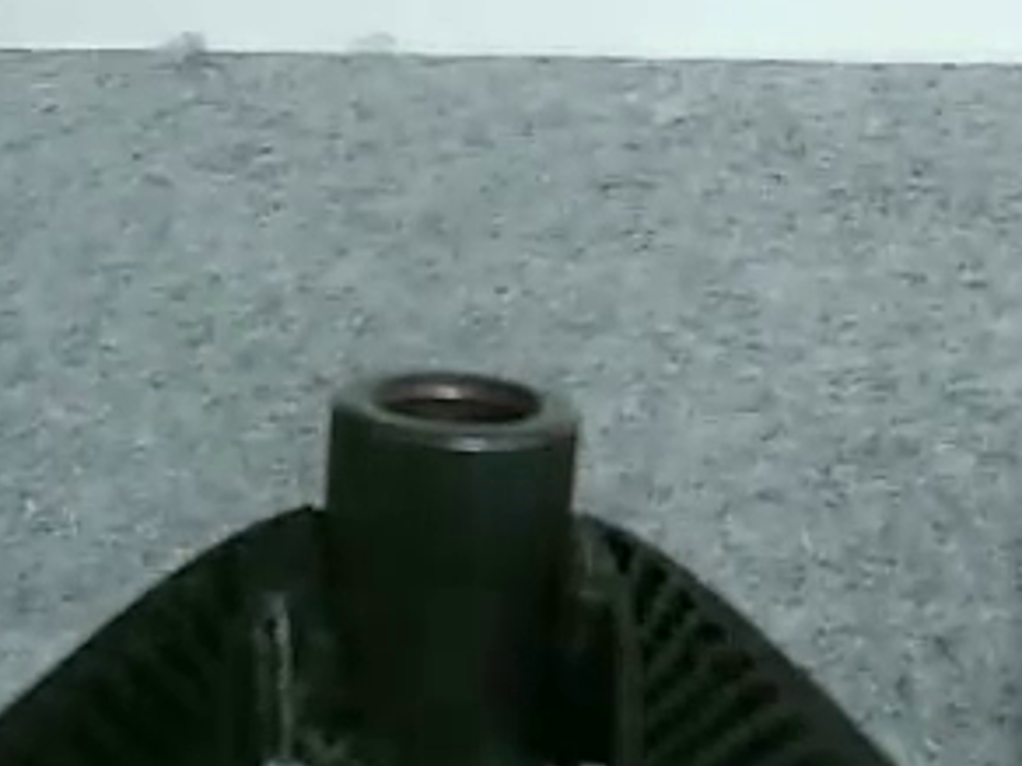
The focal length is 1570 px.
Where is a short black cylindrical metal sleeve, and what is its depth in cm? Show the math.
Position in the image: (453, 463)
Edges: (326, 624), (552, 641)
Span in pixels = √((552 − 326)² + (641 − 624)²) = 227 px
Actual span ≈ 1.8 cm
Distance = focal length × actual span ÷ span in pixels = 1570 × 1.8 ÷ 227 = 12.4 cm
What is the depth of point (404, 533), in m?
0.119
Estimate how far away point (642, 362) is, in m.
0.342
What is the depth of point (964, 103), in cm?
41.9
